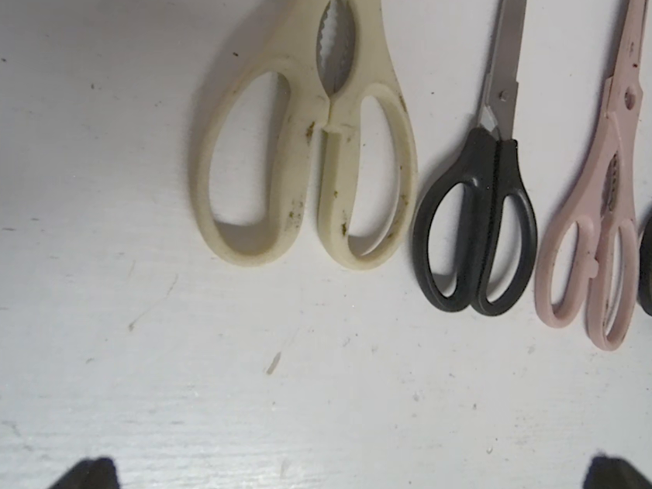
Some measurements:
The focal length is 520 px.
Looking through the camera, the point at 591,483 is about 10 cm away.
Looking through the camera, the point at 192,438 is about 18 cm away.
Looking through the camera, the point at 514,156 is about 22 cm away.
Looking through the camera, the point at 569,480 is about 29 cm away.
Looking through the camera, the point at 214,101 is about 17 cm away.
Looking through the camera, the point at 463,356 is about 24 cm away.
